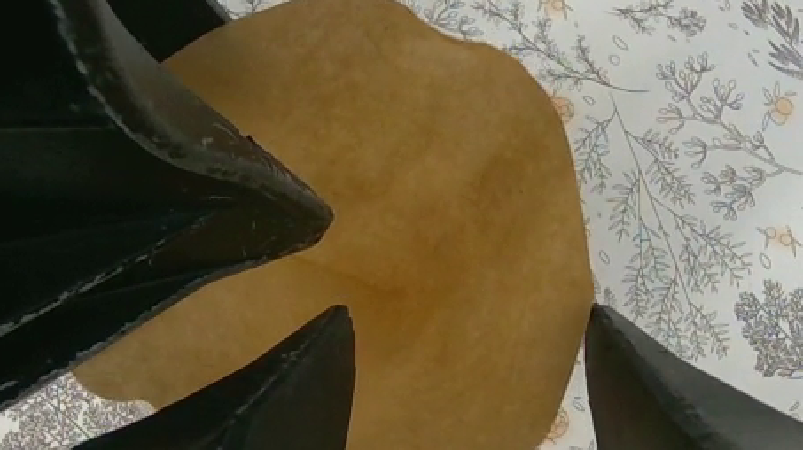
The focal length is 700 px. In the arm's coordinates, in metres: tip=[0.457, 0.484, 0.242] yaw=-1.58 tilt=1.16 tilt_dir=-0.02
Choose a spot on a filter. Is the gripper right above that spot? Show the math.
Filter: pixel (415, 247)
Going straight down, the gripper lands at: (463, 334)
Gap right in the image ≈ -0.012 m
Gap up in the image ≈ 0.024 m
Image right, in the arm's axes = (cos(yaw), sin(yaw)) = (cos(-1.58), sin(-1.58)) = (-0.009, -1.000)
Image up, in the arm's axes = (-sin(yaw), cos(yaw)) = (1.000, -0.009)
Move = gap right · image right + gap up · image up = -0.012 · (-0.009, -1.000) + 0.024 · (1.000, -0.009) = (0.024, 0.012) m
Goal = tip + move = (0.457, 0.484) + (0.024, 0.012) = (0.481, 0.496) m
Length of the move = √(0.024² + 0.012²) = 0.027 m
Lined up (within 0.02 m)? 0.027 ≥ 0.02, so no
